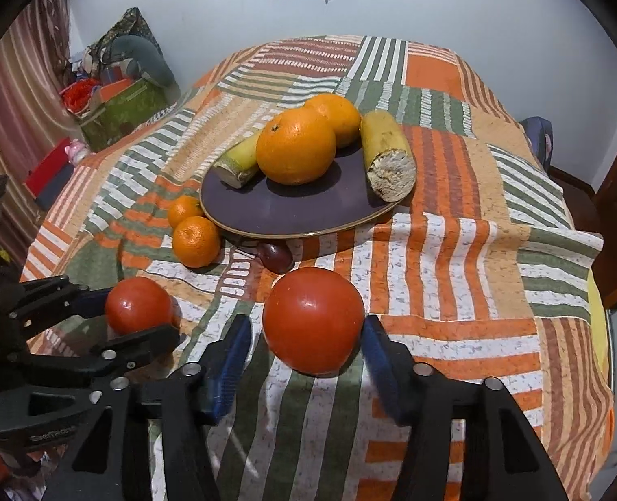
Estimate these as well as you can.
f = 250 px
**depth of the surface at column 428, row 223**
roughly 15 cm

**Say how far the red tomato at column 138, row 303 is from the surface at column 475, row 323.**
roughly 20 cm

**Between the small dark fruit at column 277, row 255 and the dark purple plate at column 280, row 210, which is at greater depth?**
the dark purple plate

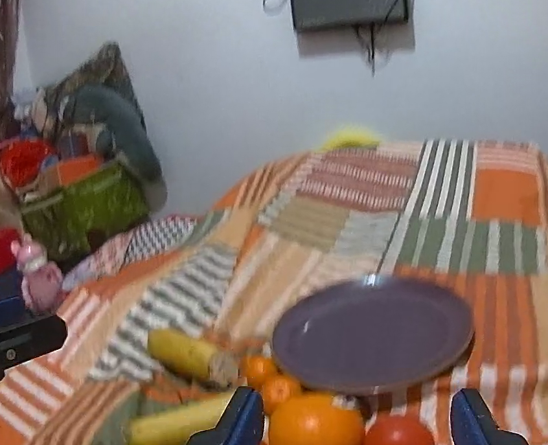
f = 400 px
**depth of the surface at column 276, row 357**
roughly 34 cm

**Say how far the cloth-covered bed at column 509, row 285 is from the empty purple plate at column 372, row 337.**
roughly 18 cm

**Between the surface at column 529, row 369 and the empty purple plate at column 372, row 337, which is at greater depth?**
the empty purple plate at column 372, row 337

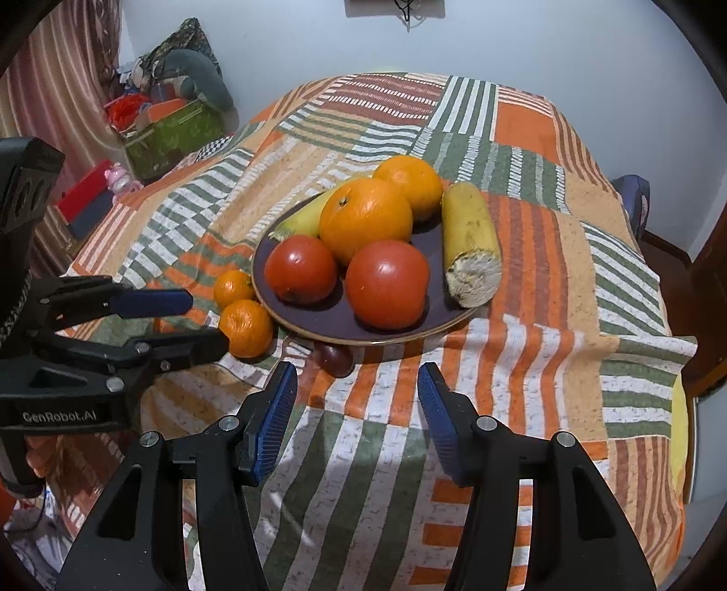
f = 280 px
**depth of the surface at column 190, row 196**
roughly 31 cm

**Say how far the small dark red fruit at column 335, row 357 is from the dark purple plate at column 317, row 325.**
roughly 2 cm

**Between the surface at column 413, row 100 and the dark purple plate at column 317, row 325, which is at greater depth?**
the surface at column 413, row 100

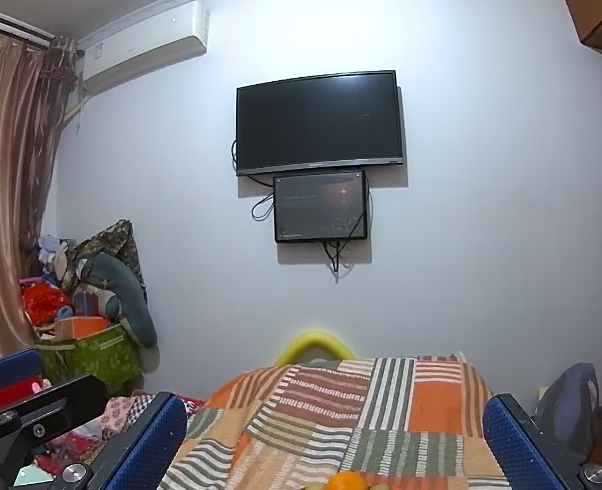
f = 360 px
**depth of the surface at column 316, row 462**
roughly 54 cm

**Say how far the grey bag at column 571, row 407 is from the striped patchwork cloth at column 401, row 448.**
roughly 107 cm

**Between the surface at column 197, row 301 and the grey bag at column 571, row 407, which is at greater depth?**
the surface at column 197, row 301

